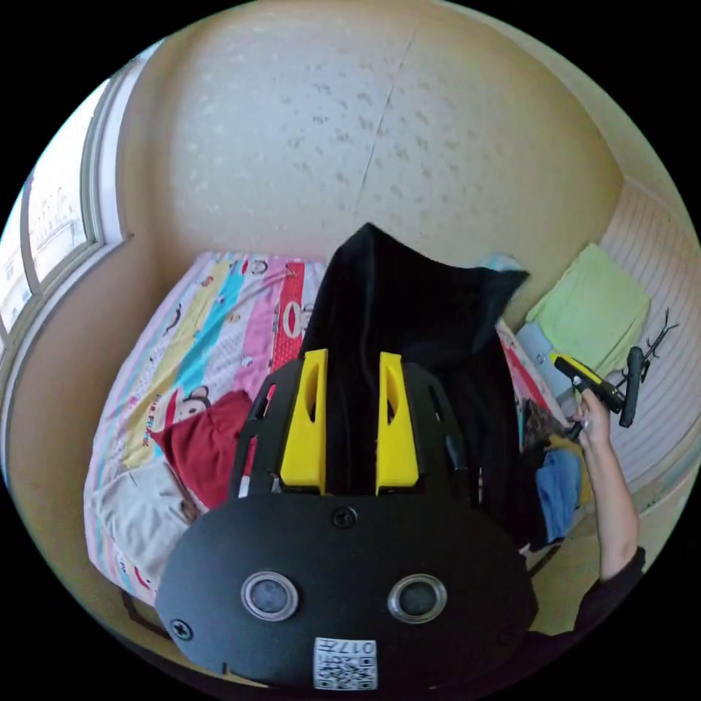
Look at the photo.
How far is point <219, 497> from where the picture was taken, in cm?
Around 28.0 cm.

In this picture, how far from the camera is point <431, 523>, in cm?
4.3 cm or so.

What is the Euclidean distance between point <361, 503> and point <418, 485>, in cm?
Straight line: 2.2 cm.

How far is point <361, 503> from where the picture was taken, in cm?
Estimated at 4.9 cm.

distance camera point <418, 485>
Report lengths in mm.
60 mm.

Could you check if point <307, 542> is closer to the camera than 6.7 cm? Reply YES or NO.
YES

